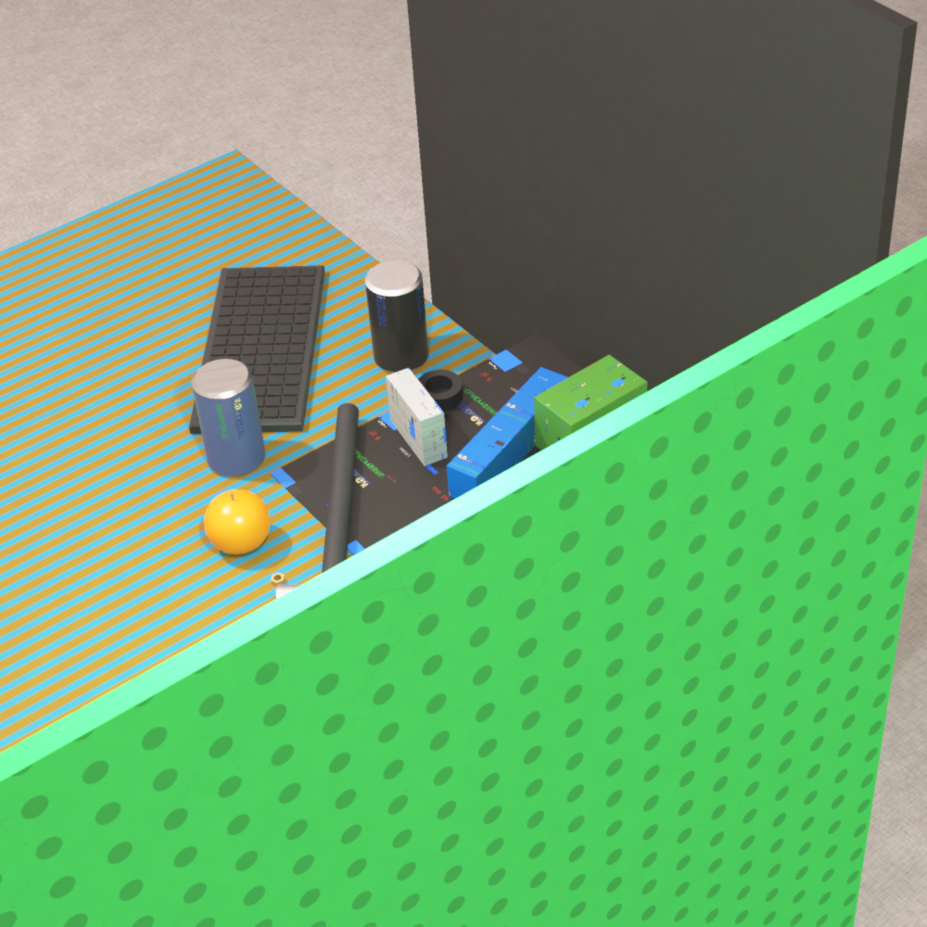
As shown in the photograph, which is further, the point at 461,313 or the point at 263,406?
the point at 461,313

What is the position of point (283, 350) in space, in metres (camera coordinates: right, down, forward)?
(-0.214, -0.134, 2.208)

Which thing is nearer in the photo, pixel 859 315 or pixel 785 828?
pixel 859 315

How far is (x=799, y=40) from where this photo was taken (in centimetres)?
199.2

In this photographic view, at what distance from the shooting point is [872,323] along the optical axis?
1.475 m

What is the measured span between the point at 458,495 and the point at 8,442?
534 mm

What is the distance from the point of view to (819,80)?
6.545 feet

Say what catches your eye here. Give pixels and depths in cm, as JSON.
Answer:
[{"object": "box", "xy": [501, 438], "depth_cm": 202.6}]

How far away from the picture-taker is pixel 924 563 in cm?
291.4

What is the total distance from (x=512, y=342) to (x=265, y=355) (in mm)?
701

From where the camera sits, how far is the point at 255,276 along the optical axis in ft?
7.627

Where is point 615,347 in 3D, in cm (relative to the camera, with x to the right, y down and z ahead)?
(21.2, -16.2, 258.7)

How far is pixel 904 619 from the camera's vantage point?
283.0 cm

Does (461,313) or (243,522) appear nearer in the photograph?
(243,522)

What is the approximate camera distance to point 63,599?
1950 mm

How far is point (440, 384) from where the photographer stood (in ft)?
7.096

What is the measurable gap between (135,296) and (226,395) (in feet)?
1.302

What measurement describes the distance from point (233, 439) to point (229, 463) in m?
0.035
